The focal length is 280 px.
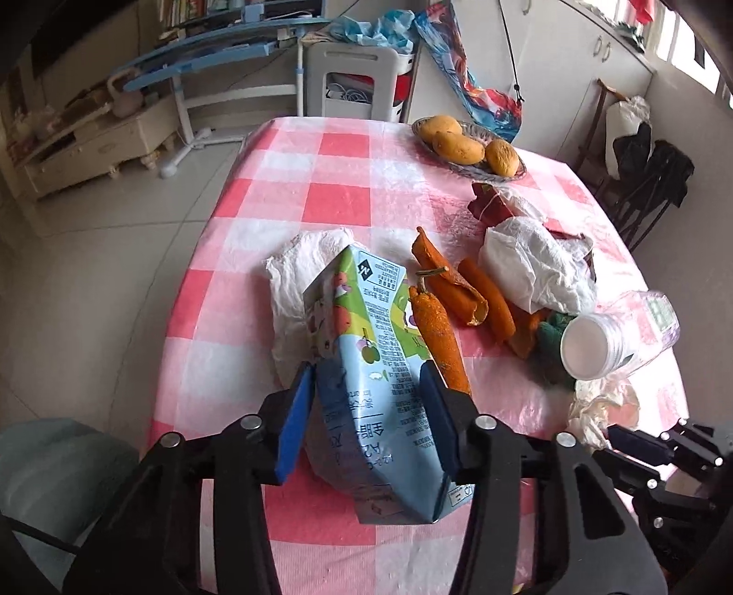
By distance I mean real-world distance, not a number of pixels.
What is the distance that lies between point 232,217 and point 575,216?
388 mm

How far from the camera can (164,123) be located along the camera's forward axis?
0.883m

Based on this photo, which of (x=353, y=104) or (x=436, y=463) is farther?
(x=353, y=104)

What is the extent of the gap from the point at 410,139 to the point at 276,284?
0.263m

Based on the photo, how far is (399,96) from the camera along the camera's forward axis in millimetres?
879

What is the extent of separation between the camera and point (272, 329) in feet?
0.533

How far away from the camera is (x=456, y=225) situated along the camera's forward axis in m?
0.234

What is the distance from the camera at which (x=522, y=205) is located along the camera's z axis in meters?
0.212

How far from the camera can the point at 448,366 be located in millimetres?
141

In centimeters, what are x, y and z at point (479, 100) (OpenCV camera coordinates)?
(44.0, -75.9, 82.4)

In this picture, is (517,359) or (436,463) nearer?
(436,463)

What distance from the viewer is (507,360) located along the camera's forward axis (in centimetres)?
16.7

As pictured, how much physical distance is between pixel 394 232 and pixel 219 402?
0.173 meters

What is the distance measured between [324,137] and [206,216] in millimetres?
705

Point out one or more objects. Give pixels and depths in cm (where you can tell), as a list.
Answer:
- blue juice carton (371, 366): 10.5 cm
- pale bin (55, 462)
- pink checked table (293, 192): 23.3 cm

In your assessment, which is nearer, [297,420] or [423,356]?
[297,420]

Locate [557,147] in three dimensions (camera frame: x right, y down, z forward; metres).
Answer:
(0.938, -0.733, 0.993)

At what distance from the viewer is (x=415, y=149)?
0.299 metres
